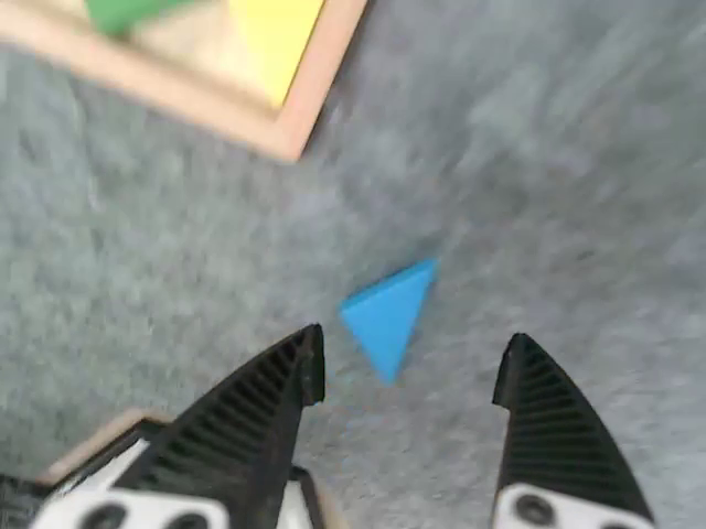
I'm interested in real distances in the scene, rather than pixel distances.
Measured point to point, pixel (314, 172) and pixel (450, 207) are 44 mm apart.
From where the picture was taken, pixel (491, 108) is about 147 mm away.
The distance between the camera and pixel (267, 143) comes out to 142 mm.
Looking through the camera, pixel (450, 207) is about 157 mm away.
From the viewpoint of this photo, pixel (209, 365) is 179 mm away.
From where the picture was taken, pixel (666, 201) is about 157 mm away.
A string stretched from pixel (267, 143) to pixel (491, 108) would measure 66 mm.
